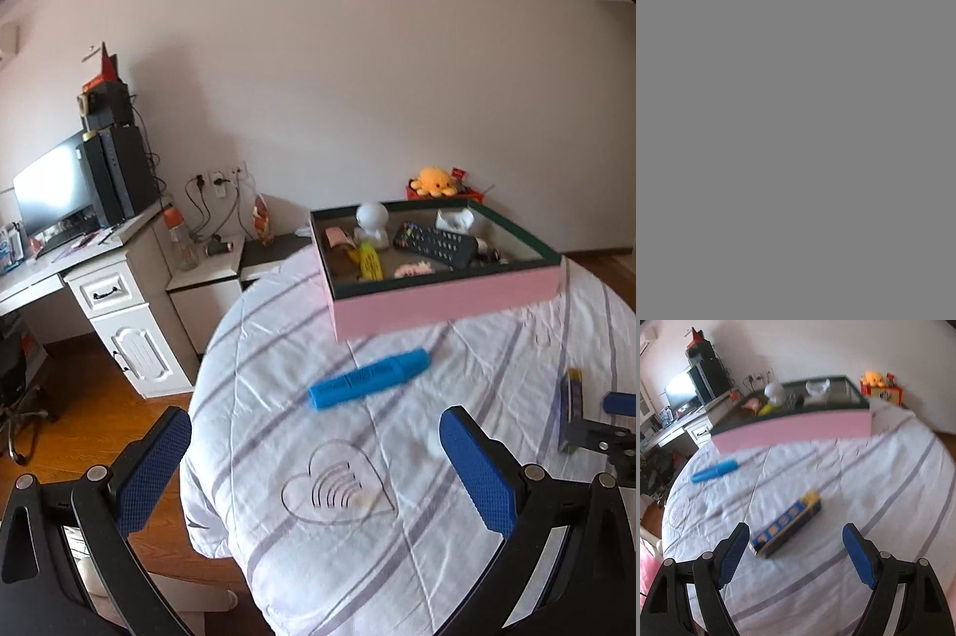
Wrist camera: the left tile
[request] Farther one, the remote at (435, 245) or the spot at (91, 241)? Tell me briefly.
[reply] Probably the spot at (91, 241).
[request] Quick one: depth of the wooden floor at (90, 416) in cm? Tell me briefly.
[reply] It's 110.6 cm away.
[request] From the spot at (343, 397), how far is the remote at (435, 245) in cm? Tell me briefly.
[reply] Roughly 23.5 cm.
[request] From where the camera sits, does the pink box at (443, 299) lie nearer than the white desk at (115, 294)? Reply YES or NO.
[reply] YES
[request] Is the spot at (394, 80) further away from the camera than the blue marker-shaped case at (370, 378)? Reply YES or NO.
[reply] YES
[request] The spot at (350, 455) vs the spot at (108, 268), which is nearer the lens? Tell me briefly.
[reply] It looks like the spot at (350, 455) is nearer.
